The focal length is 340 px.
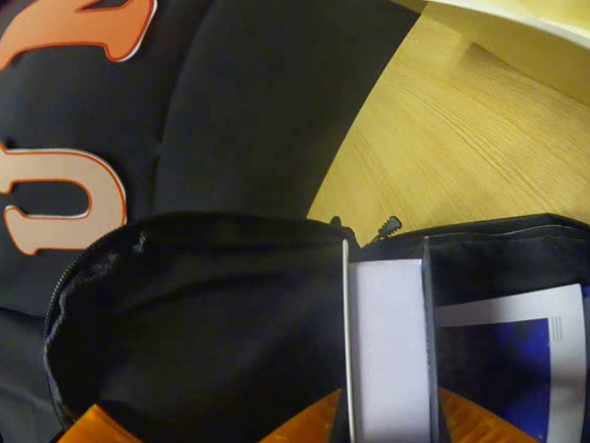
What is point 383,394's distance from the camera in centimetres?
10.6

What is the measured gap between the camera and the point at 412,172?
0.39 m

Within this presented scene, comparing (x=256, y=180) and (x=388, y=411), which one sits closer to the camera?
(x=388, y=411)

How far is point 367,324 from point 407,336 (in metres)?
0.02

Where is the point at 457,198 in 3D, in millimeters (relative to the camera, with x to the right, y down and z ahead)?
(161, -29, 305)

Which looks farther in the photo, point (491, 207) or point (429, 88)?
point (429, 88)

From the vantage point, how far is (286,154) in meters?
0.59

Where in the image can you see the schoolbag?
(211, 310)

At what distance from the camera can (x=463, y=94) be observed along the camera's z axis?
1.030ft

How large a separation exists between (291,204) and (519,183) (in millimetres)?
495

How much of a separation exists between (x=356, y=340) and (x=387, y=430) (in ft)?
0.14

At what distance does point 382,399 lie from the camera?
105 millimetres

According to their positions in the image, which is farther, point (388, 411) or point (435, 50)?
point (435, 50)

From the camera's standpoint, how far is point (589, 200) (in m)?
0.17

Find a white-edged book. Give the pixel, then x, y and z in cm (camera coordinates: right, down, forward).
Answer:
[388,373], at (3.3, 6.5, 10.9)

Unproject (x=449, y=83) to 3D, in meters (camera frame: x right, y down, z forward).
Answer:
(0.173, -0.198, 0.340)

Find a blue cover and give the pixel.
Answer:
[527, 363]

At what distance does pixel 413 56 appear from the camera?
42.6 centimetres

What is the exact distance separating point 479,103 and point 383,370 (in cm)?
31.5

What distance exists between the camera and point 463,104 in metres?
0.31
